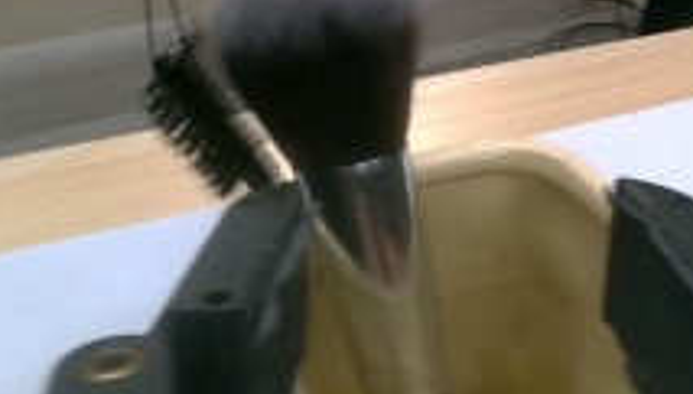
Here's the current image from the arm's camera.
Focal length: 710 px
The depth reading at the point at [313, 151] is 104 mm.
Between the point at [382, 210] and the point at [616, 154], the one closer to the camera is the point at [382, 210].
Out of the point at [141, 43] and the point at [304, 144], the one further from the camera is the point at [141, 43].
